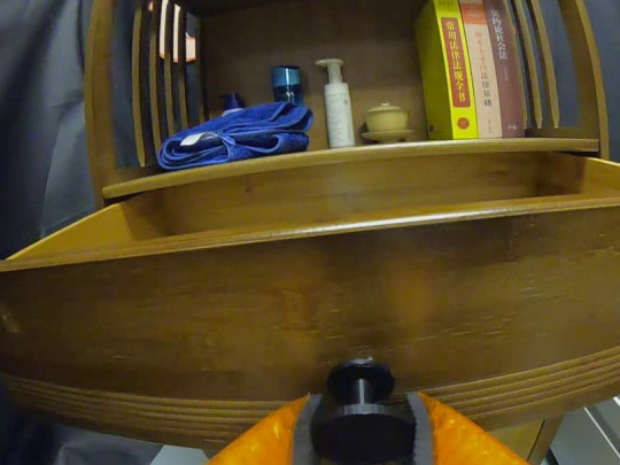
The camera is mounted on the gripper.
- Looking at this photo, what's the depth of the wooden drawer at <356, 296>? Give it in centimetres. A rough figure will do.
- About 14cm.
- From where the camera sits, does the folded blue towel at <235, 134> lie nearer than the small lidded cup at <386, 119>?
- Yes
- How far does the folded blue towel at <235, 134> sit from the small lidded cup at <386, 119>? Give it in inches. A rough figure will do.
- It's about 11in.
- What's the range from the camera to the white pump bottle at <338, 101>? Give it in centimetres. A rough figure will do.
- 65cm.
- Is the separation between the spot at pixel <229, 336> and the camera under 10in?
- Yes
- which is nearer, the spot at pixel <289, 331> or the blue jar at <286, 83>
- It looks like the spot at pixel <289, 331> is nearer.
